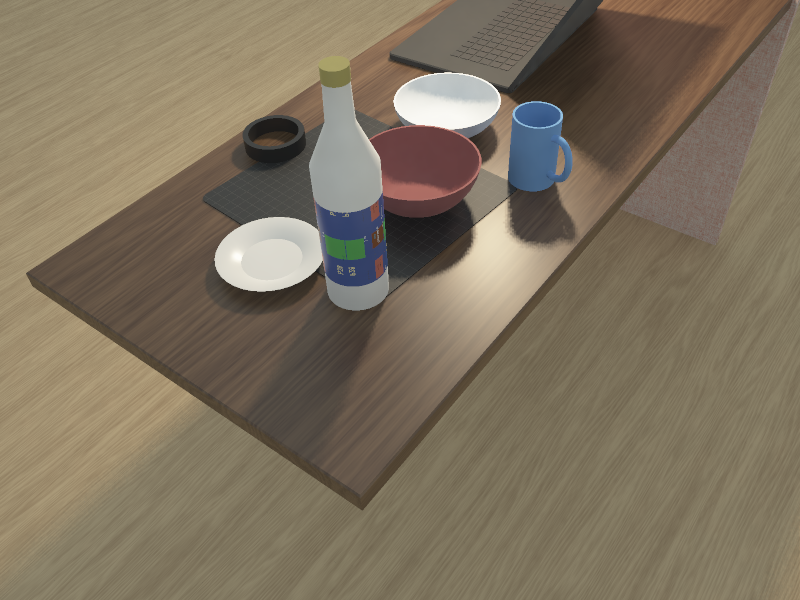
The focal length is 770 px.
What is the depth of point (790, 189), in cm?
205.2
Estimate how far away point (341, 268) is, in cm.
87.2
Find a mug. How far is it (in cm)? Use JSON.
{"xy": [537, 147], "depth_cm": 101.5}
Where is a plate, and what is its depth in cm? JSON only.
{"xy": [269, 254], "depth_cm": 98.9}
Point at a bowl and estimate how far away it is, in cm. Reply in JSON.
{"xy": [425, 169], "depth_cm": 109.2}
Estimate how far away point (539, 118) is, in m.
1.05
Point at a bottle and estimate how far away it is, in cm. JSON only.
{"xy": [348, 197], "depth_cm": 79.8}
